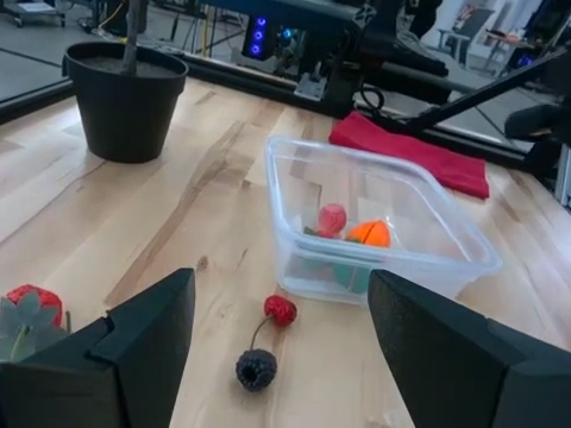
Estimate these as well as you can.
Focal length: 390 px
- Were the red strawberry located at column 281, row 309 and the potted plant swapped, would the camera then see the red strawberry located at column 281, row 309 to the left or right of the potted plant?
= left
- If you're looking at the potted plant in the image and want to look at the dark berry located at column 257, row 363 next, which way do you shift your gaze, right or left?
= right
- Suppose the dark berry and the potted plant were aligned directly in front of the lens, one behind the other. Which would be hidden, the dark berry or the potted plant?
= the potted plant
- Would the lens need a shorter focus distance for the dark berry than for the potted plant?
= yes
